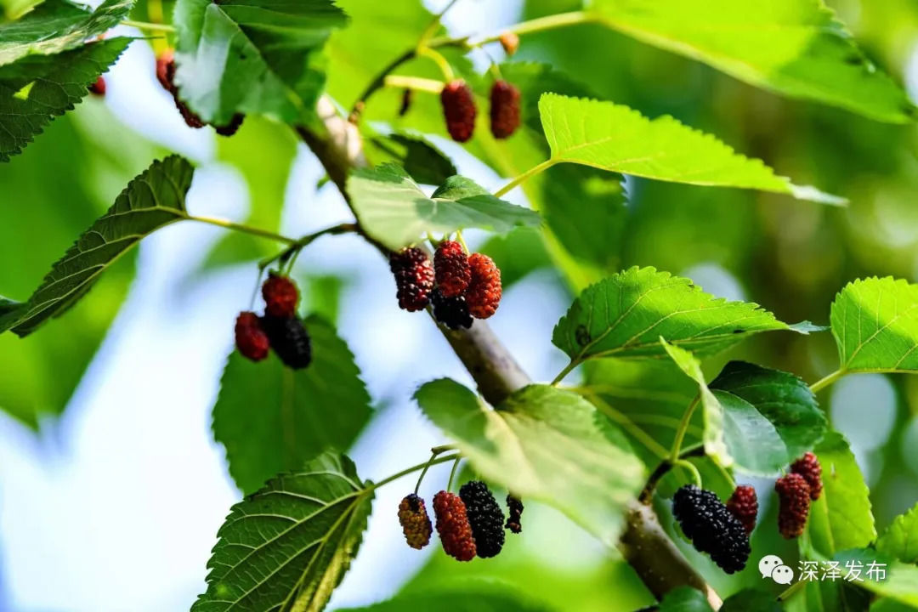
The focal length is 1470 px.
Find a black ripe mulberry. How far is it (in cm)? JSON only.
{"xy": [711, 528], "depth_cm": 36.2}
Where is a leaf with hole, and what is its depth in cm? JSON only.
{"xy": [652, 149], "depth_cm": 35.3}
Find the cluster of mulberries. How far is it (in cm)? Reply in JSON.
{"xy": [460, 521], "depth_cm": 36.4}
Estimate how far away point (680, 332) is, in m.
0.363
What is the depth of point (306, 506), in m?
0.391
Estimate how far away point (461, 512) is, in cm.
36.6
